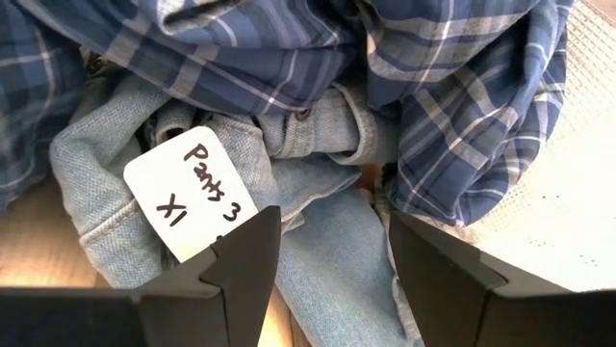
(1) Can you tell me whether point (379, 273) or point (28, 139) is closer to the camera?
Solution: point (28, 139)
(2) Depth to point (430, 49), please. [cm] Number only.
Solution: 10.6
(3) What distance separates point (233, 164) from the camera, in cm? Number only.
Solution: 12.5
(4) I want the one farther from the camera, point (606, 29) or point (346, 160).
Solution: point (606, 29)
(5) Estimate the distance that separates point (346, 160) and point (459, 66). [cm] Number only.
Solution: 6.9
